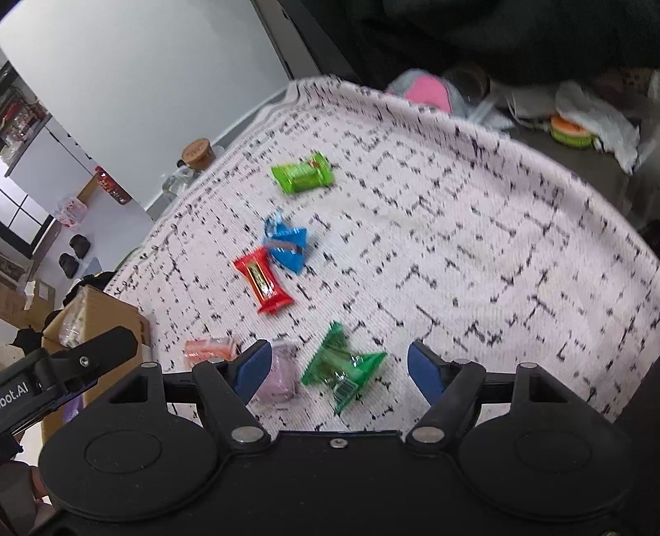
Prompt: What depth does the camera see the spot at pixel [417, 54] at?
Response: I'd say 11 in.

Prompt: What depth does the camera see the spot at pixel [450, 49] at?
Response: I'd say 11 in.

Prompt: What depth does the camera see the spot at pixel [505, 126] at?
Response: I'd say 12 in.

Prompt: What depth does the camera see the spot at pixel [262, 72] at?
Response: I'd say 46 in.

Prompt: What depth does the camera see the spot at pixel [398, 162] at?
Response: I'd say 11 in.

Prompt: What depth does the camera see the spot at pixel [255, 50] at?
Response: I'd say 42 in.

